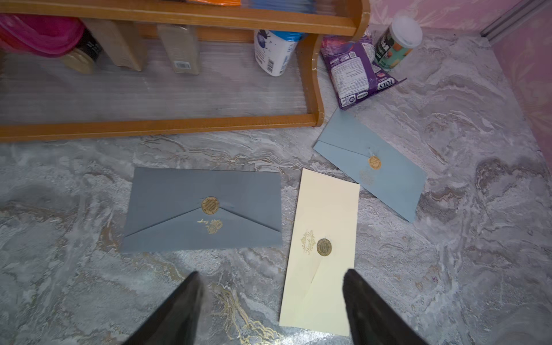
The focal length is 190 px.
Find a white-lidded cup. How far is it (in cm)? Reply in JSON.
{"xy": [397, 42], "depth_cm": 37.8}
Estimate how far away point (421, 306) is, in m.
0.32
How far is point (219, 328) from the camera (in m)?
0.26
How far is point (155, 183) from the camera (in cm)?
28.5
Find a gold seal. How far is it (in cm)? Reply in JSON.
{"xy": [324, 247], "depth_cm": 31.1}
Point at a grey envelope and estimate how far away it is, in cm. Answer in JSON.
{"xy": [203, 208], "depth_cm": 28.8}
